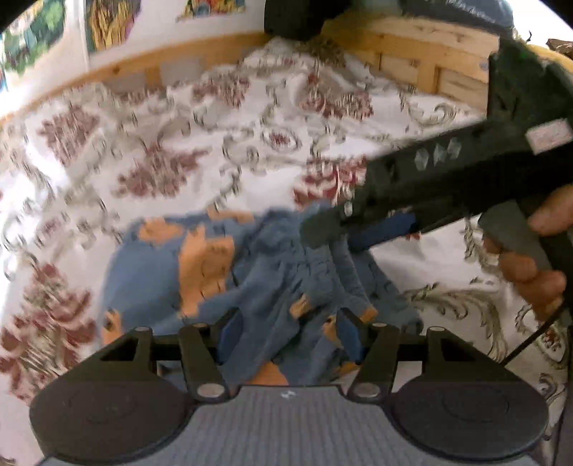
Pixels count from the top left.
With point x=485, y=152 set to zero depth, point x=472, y=74 sits at 28.9 centimeters.
Point x=447, y=107 has a depth from the camera of 34.0 centimeters.
Relative to the camera, point x=236, y=184 sits at a depth of 33.0 centimeters.
In camera coordinates, point x=265, y=396 has a depth of 5.6 centimeters.
From the look of it, point x=438, y=446 is 3.6 centimeters from the camera.
